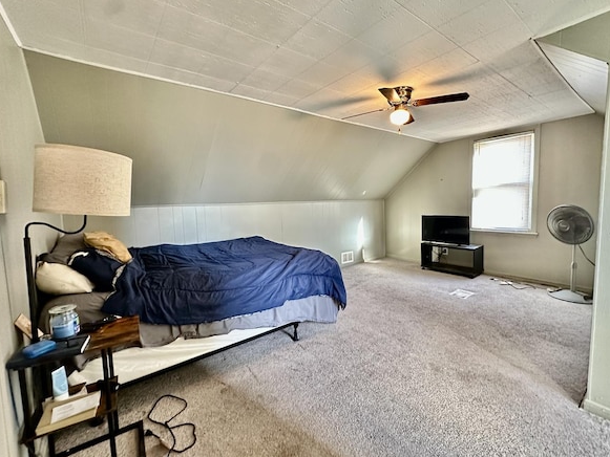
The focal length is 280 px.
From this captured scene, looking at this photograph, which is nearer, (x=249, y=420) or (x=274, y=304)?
(x=249, y=420)

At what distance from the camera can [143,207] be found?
3.51 meters

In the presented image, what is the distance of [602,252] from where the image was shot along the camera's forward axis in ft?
5.48

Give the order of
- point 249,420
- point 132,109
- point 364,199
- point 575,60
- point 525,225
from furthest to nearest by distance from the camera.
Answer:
point 364,199 > point 525,225 > point 132,109 > point 575,60 > point 249,420

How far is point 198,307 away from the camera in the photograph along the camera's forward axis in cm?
202

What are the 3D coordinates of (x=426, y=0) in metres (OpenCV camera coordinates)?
(0.65, -1.23, 1.49)

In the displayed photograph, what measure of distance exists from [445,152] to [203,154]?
428 cm

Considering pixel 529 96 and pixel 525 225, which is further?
pixel 525 225

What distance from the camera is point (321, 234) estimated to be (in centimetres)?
525

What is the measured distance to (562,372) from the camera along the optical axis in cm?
213

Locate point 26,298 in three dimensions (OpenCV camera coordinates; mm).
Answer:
(-1532, 383, 1536)

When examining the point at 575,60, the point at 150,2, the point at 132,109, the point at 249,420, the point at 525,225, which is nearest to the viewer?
the point at 150,2

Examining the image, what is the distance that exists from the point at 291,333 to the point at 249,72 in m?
2.43

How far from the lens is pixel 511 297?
12.2ft

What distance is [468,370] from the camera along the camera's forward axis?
7.17 ft

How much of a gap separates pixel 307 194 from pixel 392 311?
2.39m

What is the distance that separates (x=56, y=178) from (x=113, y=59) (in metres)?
1.47

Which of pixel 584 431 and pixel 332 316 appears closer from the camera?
pixel 584 431

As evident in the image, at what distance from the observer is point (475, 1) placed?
1.51 meters

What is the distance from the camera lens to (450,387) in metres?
2.00

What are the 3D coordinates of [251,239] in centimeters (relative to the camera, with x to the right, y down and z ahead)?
(-76, 15, 398)

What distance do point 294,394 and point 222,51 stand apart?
2451 mm

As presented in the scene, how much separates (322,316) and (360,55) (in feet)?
7.25
